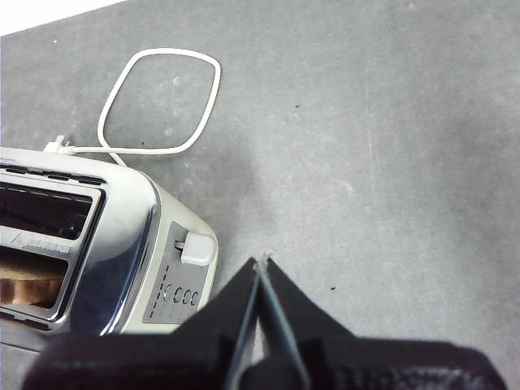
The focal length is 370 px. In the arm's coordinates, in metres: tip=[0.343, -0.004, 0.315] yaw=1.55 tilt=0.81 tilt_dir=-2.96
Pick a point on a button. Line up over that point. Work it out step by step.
Button: at (198, 249)
Going straight down, the gripper lands at: (318, 325)
Offset right in the picture ≈ -0.091 m
Offset up in the picture ≈ 0.052 m
Picture right, in the arm's axes = (cos(yaw), sin(yaw)) = (cos(1.55), sin(1.55)) = (0.021, 1.000)
Picture up, in the arm's axes = (-sin(yaw), cos(yaw)) = (-1.000, 0.021)
Move = offset right × picture right + offset up × picture up = -0.091 × (0.021, 1.000) + 0.052 × (-1.000, 0.021) = (-0.054, -0.090) m
Target = tip + move = (0.343, -0.004) + (-0.054, -0.090) = (0.289, -0.094) m
Distance to move = √((-0.054)² + (-0.090)²) = 0.105 m
Lined up before moving (within 0.02 m)? 0.105 ≥ 0.02, so no
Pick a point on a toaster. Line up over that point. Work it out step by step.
Toaster: at (122, 261)
Going straight down, the gripper lands at: (318, 325)
Offset right in the picture ≈ -0.134 m
Offset up in the picture ≈ 0.034 m
Picture right, in the arm's axes = (cos(yaw), sin(yaw)) = (cos(1.55), sin(1.55)) = (0.021, 1.000)
Picture up, in the arm's axes = (-sin(yaw), cos(yaw)) = (-1.000, 0.021)
Move = offset right × picture right + offset up × picture up = -0.134 × (0.021, 1.000) + 0.034 × (-1.000, 0.021) = (-0.037, -0.133) m
Target = tip + move = (0.343, -0.004) + (-0.037, -0.133) = (0.306, -0.137) m
Distance to move = √((-0.037)² + (-0.133)²) = 0.138 m
Lined up before moving (within 0.02 m)? 0.138 ≥ 0.02, so no
